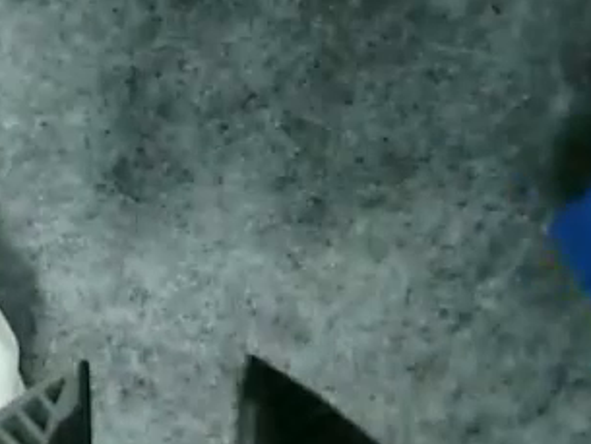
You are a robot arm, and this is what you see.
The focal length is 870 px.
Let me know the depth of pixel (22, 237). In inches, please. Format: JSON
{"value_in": 5.7}

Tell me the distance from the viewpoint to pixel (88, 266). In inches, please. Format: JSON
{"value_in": 5.8}

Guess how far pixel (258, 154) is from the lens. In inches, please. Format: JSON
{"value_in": 5.7}

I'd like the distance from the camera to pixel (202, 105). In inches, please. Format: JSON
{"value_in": 5.6}

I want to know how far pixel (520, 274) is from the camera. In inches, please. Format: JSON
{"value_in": 6.3}

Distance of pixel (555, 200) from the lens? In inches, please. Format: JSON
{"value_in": 6.2}

